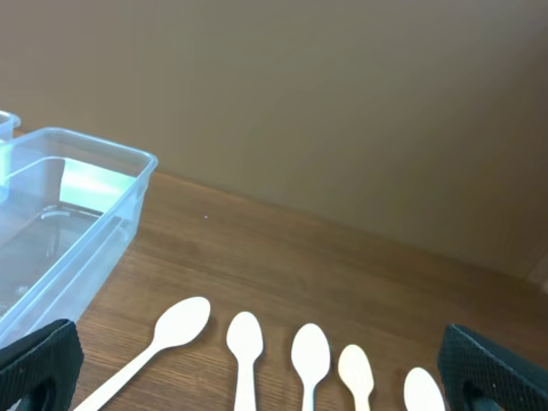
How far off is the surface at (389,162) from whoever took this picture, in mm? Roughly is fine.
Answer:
606
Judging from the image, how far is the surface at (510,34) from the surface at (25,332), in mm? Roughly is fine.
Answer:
642
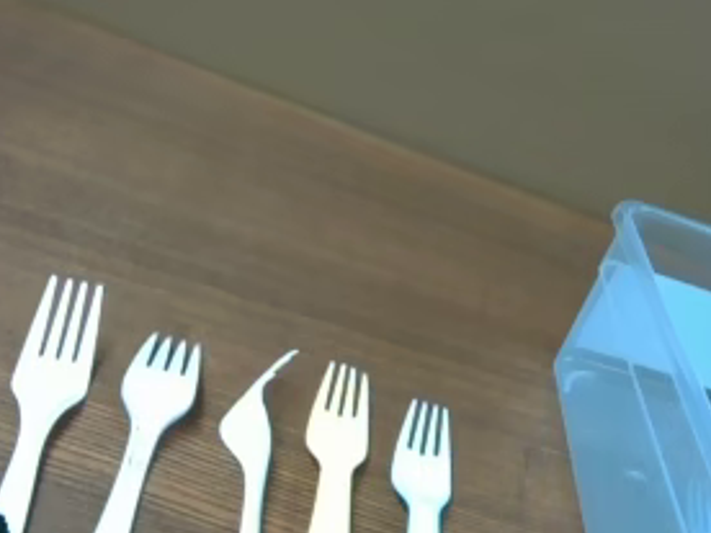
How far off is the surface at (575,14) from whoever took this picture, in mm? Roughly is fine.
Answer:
559
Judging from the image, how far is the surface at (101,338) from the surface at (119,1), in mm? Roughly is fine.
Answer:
338
